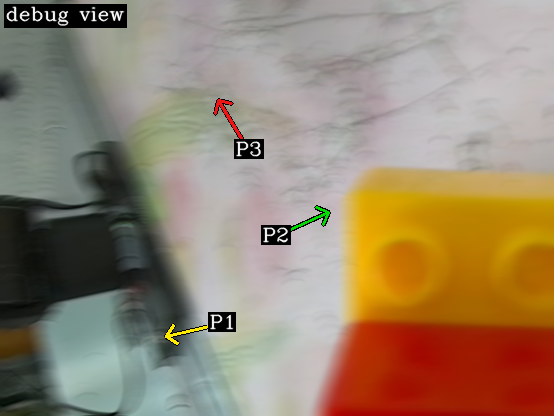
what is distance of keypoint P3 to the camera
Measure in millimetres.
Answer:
366 mm.
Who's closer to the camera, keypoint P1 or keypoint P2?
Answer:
Keypoint P2.
